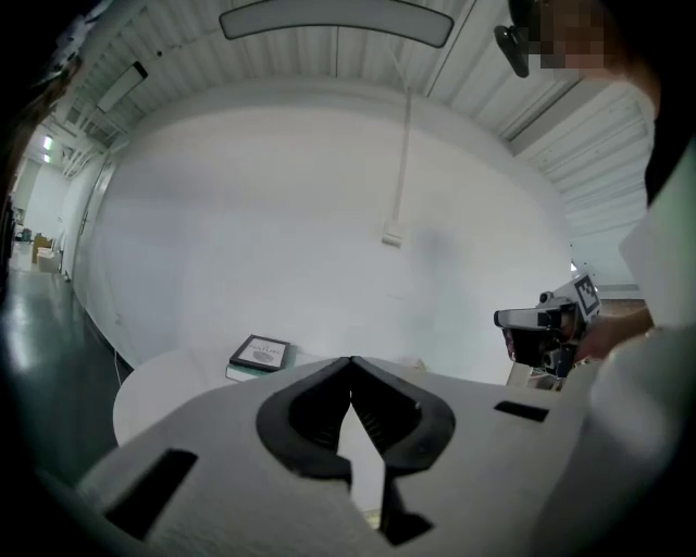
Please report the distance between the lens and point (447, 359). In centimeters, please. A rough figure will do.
69 centimeters
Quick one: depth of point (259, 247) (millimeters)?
675 millimeters
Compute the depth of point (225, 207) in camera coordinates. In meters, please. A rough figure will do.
0.67 meters
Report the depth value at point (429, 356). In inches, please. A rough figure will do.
27 inches
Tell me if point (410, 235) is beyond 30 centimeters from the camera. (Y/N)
Y
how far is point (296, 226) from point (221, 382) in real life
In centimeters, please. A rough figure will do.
63 centimeters
